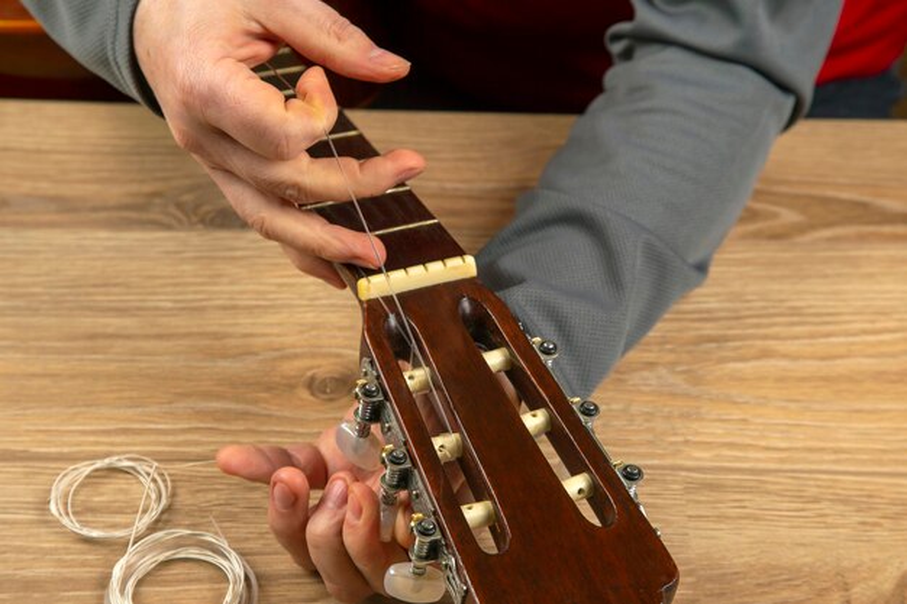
distance from the point at x=6, y=441 to the coiled nylon string at x=123, y=465 is roughly 65 mm
Between the string slot in headstock at x=449, y=425 and the wooden fretboard, the more distant from the lens is the wooden fretboard.
The 3D distance between the wooden fretboard at x=378, y=210 and the string slot in headstock at x=449, y=425 comes to 150 mm.
The camera sees the coiled nylon string at x=123, y=465 at a depth of 802 mm.
As the crow flies, the point at x=433, y=164 to the tuning peg at x=391, y=487 is 418 mm.
